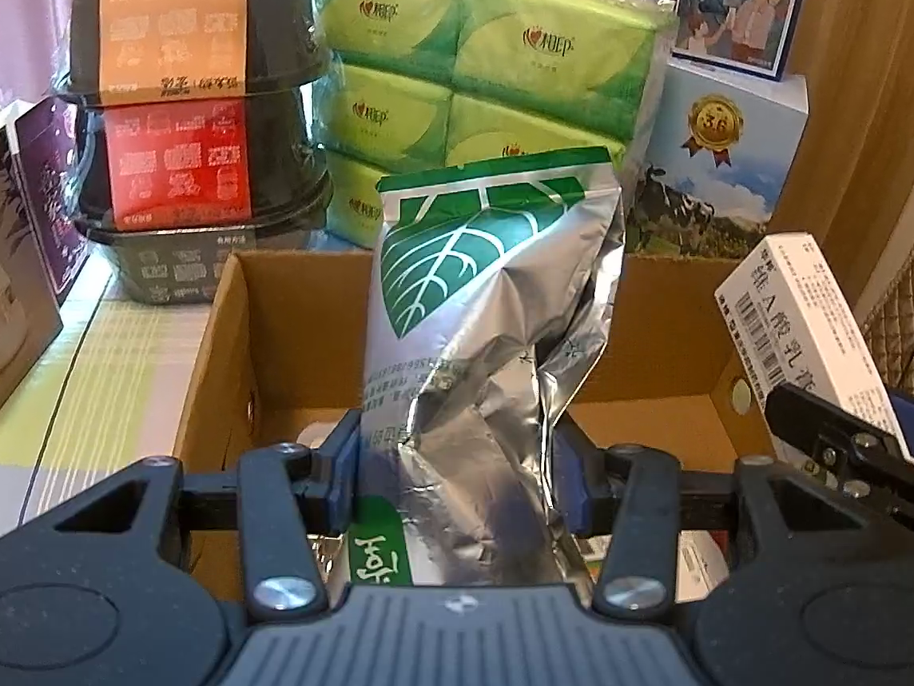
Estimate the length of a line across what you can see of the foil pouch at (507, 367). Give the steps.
Actual span ~ 4.8 cm
Endpoints: (366, 355), (586, 374)
Span in pixels = sqrt((586 - 366)**2 + (374 - 355)**2) = 221 px
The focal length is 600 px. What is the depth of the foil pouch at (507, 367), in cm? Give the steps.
Depth = focal length * actual span / span in pixels = 600 * 4.8 / 221 = 13.0 cm
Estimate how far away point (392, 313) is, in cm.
13.2
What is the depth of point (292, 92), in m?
0.380
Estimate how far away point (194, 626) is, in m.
0.051
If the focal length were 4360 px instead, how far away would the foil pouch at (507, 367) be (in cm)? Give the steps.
Depth = focal length * actual span / span in pixels = 4360 * 4.8 / 221 = 94.7 cm
